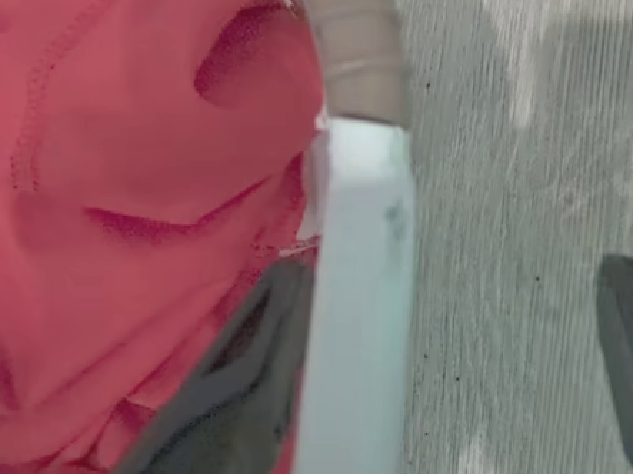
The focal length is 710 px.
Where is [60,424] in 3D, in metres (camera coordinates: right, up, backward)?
(-0.059, -0.044, -0.184)

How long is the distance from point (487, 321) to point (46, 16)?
6.12 inches

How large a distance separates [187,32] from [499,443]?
164 millimetres

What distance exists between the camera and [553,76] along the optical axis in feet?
0.719

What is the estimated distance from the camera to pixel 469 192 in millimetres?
229

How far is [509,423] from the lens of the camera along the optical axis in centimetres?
23.1

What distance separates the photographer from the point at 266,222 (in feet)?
0.530

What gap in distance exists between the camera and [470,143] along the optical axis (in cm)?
22.7

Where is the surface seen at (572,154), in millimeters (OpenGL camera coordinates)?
(82, 26, -219)

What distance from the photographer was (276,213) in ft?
0.530

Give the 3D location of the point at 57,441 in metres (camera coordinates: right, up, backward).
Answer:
(-0.060, -0.048, -0.185)

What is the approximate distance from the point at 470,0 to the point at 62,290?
0.488ft

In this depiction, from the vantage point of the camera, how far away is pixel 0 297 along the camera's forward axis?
0.561 ft

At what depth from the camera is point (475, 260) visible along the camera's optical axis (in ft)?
0.755

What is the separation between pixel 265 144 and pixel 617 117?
0.126 meters

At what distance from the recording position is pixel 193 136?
14.9 cm

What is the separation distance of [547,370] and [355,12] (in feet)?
0.563
